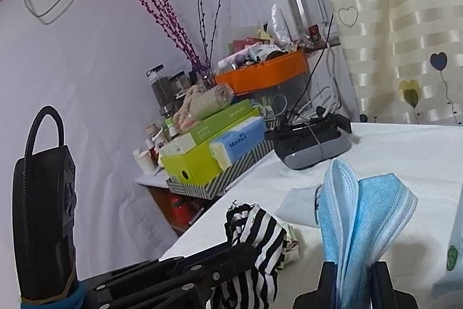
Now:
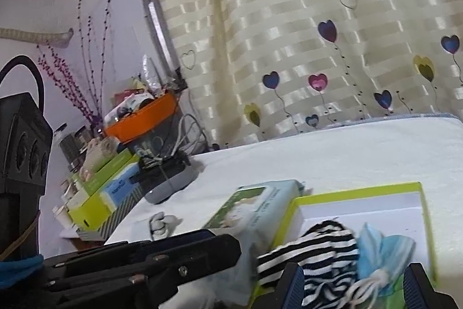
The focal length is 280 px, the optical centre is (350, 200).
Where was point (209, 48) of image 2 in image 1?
[372, 9]
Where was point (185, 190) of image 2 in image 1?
[340, 161]
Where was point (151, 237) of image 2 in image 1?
[315, 213]
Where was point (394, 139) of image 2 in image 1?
out of view
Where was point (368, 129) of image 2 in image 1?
out of view
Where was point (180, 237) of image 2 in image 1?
moved
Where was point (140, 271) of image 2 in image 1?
on the gripper
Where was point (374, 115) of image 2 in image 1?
out of view
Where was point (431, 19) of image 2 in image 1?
out of view
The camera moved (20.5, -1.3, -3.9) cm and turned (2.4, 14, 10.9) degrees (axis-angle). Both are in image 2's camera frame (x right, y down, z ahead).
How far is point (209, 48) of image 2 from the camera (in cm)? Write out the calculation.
Same point in image 1: (372, 9)
Lens distortion: too large to triangulate
Depth ≈ 57.4 cm
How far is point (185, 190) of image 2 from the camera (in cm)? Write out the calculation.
Same point in image 1: (340, 161)
Lens distortion: too large to triangulate
Depth ≈ 53.2 cm
